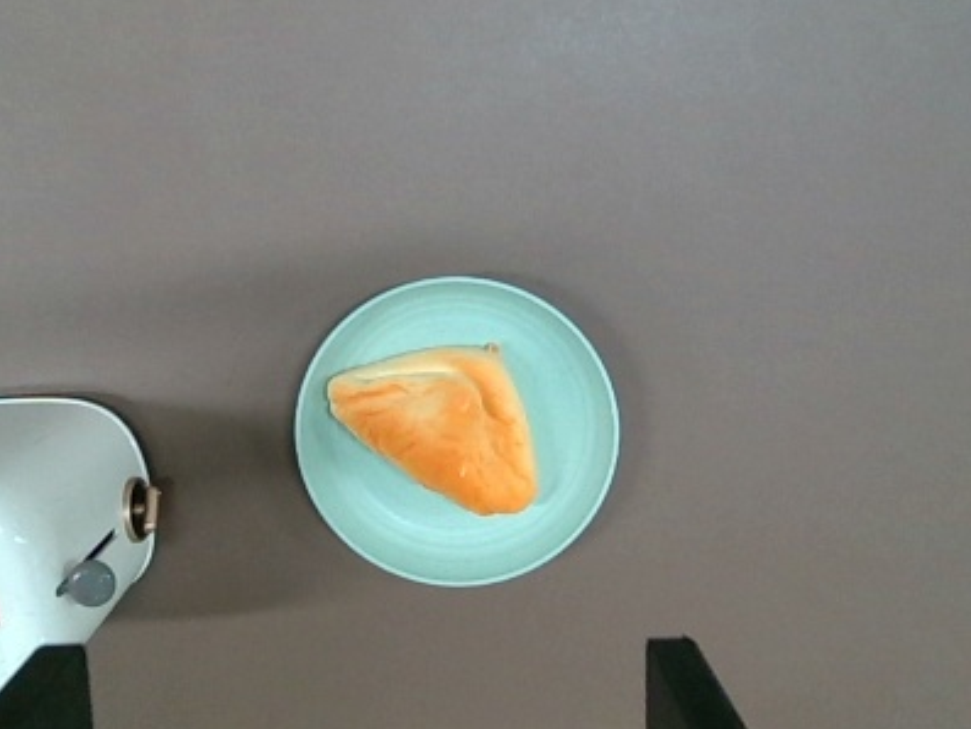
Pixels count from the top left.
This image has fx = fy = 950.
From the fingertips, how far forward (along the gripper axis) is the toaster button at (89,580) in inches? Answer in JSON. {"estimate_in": 12.1}
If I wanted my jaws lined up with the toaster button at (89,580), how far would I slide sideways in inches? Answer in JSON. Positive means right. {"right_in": -6.6}
